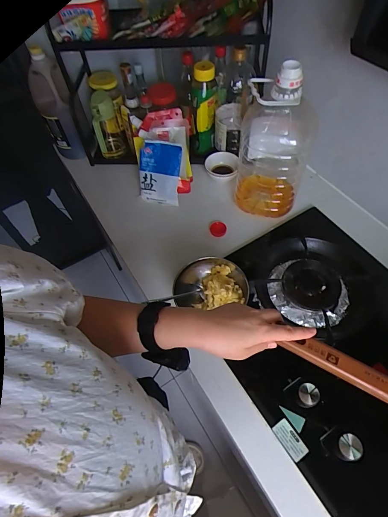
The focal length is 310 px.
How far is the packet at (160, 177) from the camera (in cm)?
83.7
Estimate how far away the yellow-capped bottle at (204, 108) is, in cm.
87.9
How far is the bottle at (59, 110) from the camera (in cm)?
88.7
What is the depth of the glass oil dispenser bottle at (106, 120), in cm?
94.3
